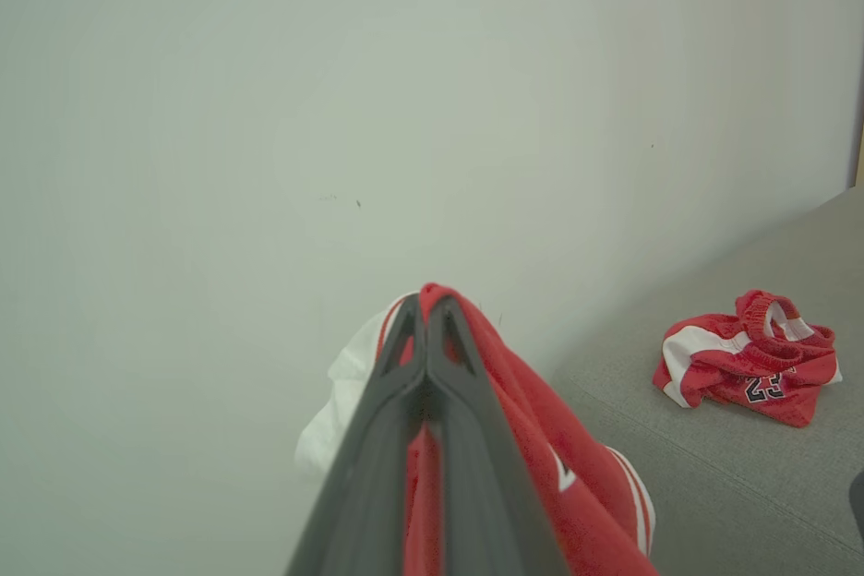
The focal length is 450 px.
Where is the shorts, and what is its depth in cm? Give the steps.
Location: (749, 369)
Edges: (742, 406), (763, 291)
Apparent span = √((763 - 742)² + (406 - 291)²) = 117 px
True span ≈ 12.8 cm
Distance from the camera = focal length · true span / apparent span = 450 · 12.8 / 117 = 49.2 cm
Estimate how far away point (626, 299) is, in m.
0.871
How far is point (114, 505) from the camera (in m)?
0.505
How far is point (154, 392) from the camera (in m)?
0.498
